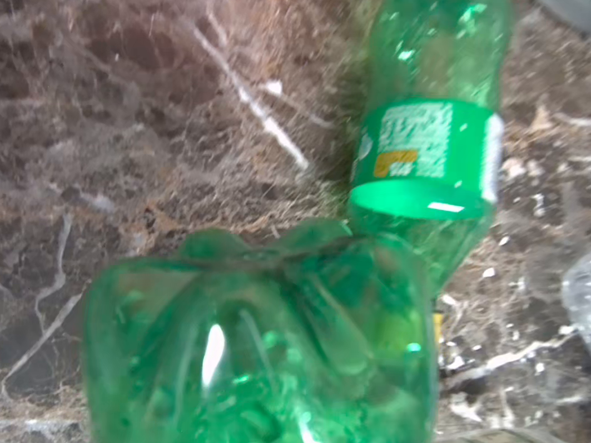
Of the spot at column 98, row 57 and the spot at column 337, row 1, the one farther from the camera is the spot at column 337, row 1.
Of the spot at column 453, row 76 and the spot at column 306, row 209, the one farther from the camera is the spot at column 306, row 209.
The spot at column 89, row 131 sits 6.9 in from the camera.
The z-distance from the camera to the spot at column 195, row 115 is 7.4 in.
